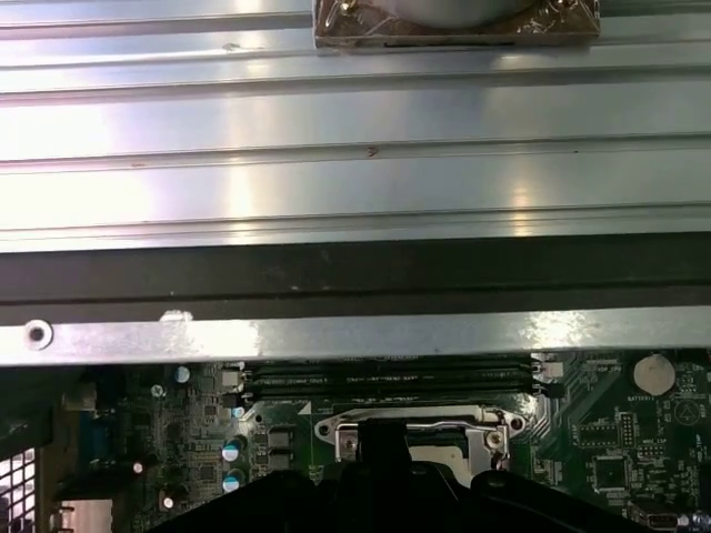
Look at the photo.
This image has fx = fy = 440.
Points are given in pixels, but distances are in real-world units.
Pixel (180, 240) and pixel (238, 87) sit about 9.4 cm from each other.
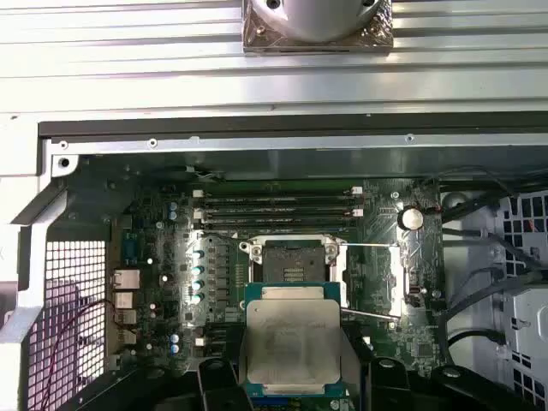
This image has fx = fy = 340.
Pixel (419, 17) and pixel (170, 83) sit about 27.9 cm from each other.
